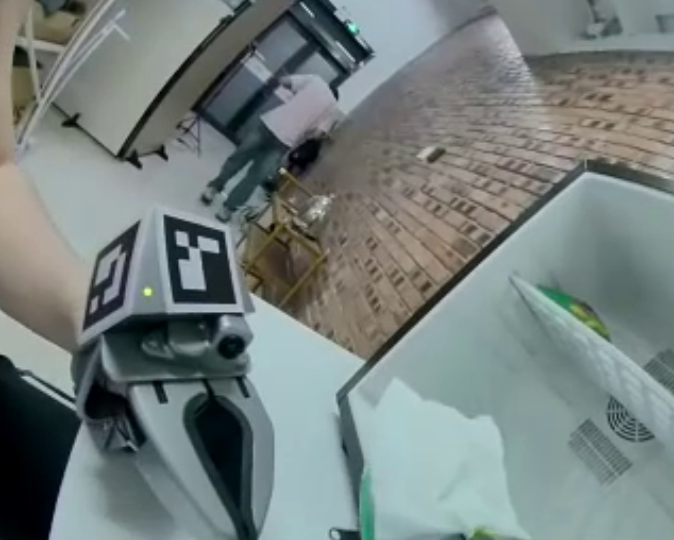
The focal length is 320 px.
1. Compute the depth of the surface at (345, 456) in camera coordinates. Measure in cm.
37.5 centimeters
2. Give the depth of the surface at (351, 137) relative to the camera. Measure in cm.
381.0 centimeters
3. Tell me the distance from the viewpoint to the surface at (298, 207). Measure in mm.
1871 millimeters
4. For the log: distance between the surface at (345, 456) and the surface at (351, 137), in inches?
151.5 inches
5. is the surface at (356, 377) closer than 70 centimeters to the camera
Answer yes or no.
yes
